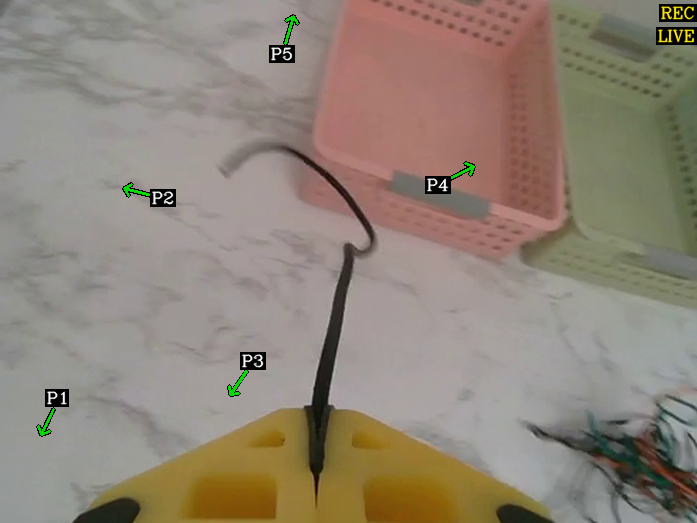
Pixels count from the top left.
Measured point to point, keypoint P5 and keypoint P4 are 0.247 meters apart.
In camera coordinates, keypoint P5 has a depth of 0.584 meters.
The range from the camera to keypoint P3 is 0.388 meters.
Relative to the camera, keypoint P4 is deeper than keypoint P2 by 0.120 meters.
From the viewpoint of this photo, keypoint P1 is 0.340 meters away.
